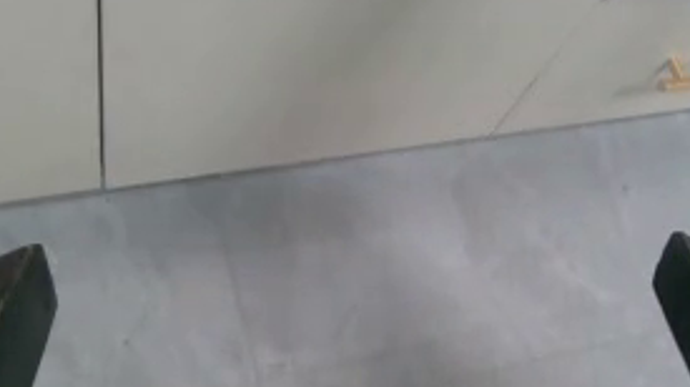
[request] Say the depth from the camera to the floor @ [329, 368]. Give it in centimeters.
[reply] Approximately 80cm.
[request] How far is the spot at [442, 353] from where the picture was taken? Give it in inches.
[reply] Maybe 33in.
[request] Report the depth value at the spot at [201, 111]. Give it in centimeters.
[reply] The depth is 64cm.
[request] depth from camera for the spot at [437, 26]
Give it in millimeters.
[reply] Its depth is about 646mm.
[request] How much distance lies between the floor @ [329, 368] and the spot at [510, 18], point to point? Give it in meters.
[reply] I get 0.37m.
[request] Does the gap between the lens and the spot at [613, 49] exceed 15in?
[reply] yes
